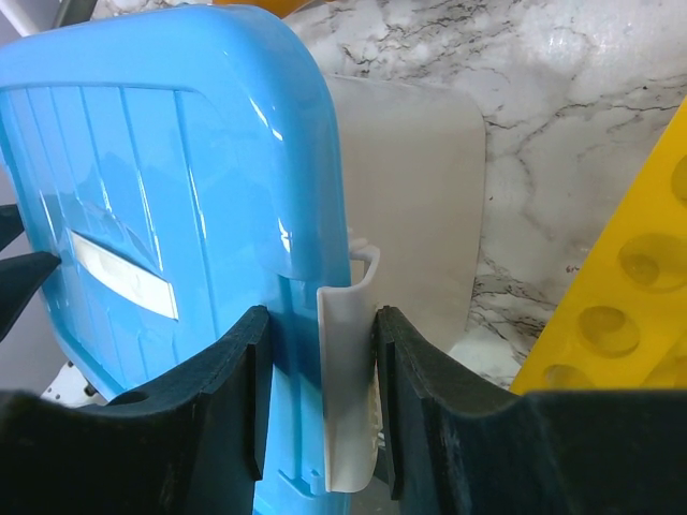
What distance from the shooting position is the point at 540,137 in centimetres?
23.8

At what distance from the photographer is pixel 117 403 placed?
6.8cm

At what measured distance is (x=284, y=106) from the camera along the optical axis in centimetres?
10.5

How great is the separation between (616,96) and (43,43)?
0.900ft

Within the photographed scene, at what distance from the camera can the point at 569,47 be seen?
0.708ft

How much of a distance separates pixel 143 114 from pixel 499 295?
23.4cm

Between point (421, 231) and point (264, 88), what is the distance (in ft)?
0.422

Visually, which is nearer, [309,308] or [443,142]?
[309,308]

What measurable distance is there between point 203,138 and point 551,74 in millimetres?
190

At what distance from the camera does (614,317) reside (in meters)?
0.161

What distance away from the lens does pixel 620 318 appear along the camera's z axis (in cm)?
15.9

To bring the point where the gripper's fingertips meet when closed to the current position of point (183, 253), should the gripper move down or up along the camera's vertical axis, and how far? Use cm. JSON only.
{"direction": "up", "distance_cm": 2.2}

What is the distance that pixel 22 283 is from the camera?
0.994 ft

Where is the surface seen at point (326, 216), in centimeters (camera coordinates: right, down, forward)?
(-0.5, -1.2, 11.6)

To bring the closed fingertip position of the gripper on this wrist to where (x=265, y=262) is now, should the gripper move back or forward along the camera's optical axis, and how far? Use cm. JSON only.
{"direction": "back", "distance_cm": 2.3}

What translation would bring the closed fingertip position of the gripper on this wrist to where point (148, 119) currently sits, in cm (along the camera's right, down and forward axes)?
(-6.7, -7.1, 0.5)

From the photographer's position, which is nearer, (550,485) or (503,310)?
(550,485)

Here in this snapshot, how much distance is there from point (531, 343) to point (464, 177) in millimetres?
122

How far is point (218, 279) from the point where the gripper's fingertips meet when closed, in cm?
4.4

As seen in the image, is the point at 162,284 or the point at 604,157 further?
the point at 604,157

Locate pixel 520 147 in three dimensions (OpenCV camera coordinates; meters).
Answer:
(0.102, -0.066, 0.246)

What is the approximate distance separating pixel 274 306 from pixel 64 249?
0.238 m

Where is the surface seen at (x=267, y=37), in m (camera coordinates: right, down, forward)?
(-0.020, -0.058, 0.109)

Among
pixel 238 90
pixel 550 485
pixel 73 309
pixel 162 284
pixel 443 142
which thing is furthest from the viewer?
pixel 73 309

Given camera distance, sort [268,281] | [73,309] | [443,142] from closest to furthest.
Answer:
[268,281], [443,142], [73,309]

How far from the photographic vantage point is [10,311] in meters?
0.306

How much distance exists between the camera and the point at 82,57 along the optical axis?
16.6 cm
